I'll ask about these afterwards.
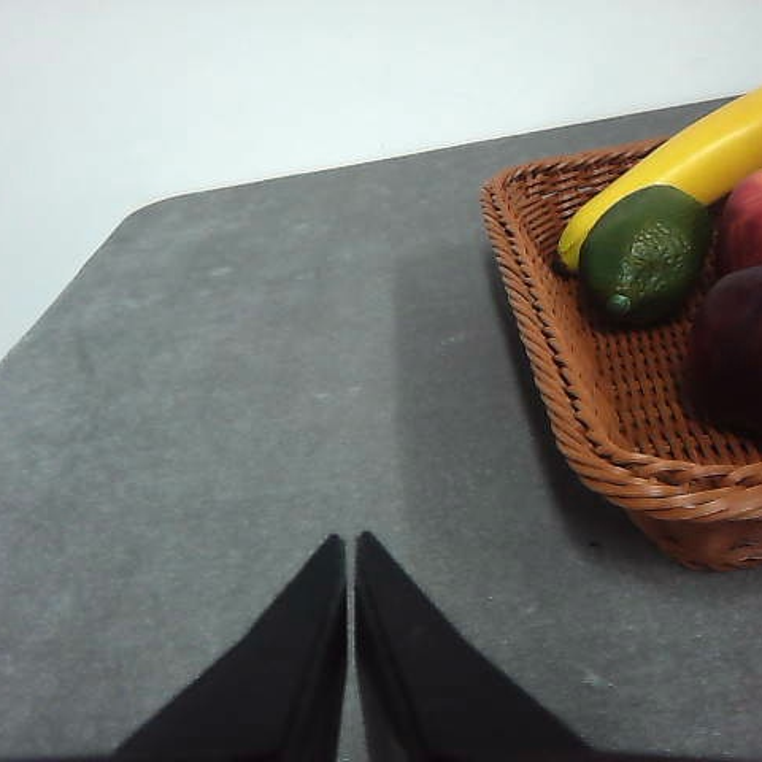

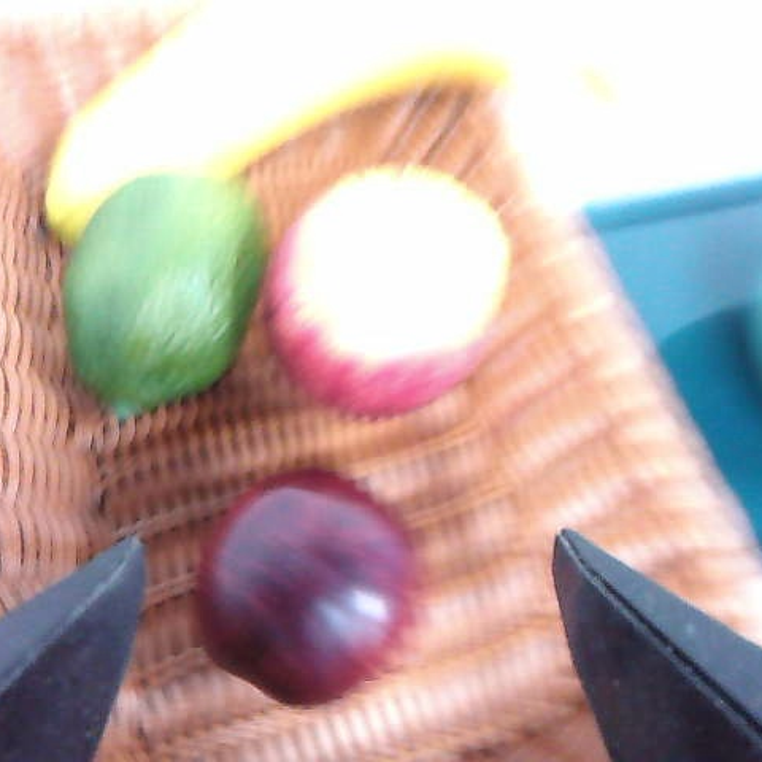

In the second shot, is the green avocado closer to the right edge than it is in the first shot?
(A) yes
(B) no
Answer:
(B)
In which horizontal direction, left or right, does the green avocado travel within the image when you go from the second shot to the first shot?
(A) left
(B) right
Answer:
(B)
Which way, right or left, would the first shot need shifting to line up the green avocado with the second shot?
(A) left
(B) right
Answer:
(A)
